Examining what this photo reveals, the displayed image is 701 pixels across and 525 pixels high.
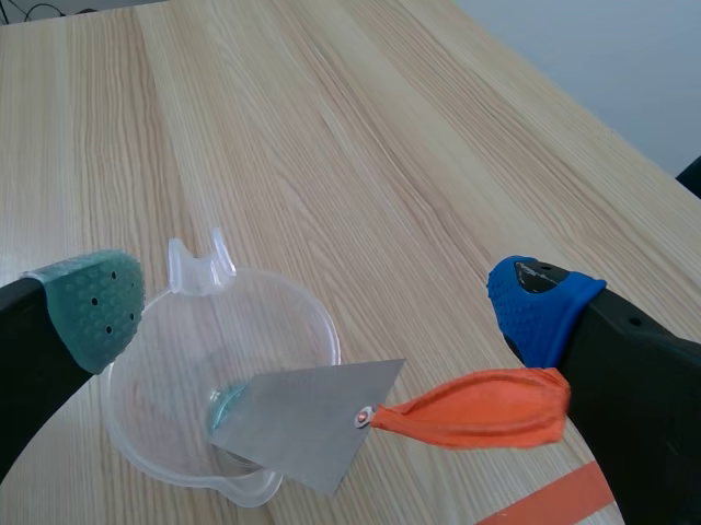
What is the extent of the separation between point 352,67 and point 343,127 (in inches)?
4.52

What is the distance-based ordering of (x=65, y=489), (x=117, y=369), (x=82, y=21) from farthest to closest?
(x=82, y=21), (x=65, y=489), (x=117, y=369)

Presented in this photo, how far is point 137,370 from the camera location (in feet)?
0.61

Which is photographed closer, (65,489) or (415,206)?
(65,489)

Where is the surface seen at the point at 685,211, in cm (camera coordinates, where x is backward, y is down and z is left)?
(-35.2, -4.1, -27.3)

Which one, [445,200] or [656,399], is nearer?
[656,399]

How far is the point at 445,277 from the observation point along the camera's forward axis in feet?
1.01

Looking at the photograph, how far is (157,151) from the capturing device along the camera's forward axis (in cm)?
38.9

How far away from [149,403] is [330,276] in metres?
0.15

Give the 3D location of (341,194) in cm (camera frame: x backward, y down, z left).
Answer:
(-36.0, -5.5, 1.4)

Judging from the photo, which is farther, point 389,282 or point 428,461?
point 389,282

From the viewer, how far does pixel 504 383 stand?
0.284ft

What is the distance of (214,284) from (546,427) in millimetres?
171

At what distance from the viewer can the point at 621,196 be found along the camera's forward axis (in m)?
0.36

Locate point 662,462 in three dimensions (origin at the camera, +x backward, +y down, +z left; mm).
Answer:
(-68, 33, -49)

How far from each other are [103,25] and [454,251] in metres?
0.54

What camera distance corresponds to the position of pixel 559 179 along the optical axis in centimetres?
37.4

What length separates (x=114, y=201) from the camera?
350 millimetres

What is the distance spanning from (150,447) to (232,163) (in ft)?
0.88

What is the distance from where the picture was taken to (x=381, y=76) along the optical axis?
474 mm

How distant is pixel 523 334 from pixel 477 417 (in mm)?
27

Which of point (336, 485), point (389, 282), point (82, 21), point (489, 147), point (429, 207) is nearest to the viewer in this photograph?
point (336, 485)

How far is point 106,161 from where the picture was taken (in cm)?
38.1
